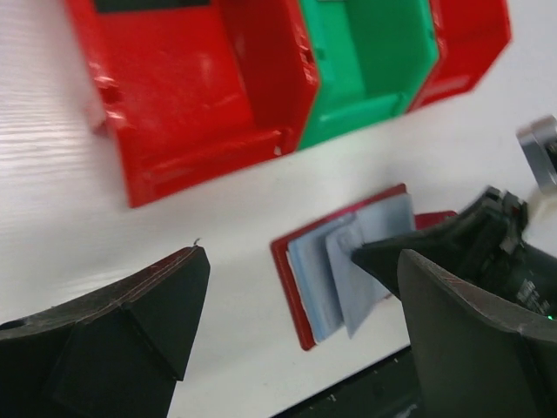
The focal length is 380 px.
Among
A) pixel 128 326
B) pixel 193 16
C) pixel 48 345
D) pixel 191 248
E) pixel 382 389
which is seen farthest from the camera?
pixel 382 389

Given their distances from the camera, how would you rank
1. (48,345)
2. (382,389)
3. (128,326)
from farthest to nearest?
(382,389) > (128,326) > (48,345)

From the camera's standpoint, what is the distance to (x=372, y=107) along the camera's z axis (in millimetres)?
294

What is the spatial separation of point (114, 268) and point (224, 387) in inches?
4.82

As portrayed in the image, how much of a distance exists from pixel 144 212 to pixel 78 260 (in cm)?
4.7

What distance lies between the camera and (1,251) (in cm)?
21.9

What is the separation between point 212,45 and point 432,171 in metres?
0.264

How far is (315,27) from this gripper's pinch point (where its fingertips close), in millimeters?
147

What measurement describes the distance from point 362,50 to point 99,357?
0.326 meters

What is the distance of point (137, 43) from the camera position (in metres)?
0.249

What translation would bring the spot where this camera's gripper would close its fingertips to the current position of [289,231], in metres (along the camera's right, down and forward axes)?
(0.000, 0.000, 0.164)

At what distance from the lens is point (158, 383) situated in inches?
4.24

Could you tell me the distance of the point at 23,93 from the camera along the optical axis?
0.222 meters

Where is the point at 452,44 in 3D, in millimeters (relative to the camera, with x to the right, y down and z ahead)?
(184, -173, 382)

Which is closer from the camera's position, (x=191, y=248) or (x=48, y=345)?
(x=48, y=345)

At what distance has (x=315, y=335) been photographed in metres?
0.324

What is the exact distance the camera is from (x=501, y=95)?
1.545 feet

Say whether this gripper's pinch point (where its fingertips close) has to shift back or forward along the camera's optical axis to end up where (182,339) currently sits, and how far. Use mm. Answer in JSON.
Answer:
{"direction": "back", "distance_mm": 24}

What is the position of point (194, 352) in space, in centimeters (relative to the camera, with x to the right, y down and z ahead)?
(-6.0, 10.3, 27.6)

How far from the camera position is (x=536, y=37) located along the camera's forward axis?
514 millimetres

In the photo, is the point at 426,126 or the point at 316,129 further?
the point at 426,126

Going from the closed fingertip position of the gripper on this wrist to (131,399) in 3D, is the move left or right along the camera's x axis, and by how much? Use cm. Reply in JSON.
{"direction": "left", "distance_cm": 4.4}

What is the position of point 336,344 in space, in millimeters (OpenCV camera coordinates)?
(54, 125, 344)

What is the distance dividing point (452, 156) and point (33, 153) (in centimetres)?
39.4

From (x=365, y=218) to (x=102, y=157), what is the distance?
22.0cm

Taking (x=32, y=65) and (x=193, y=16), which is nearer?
(x=32, y=65)

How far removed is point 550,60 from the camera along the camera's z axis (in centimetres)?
53.7
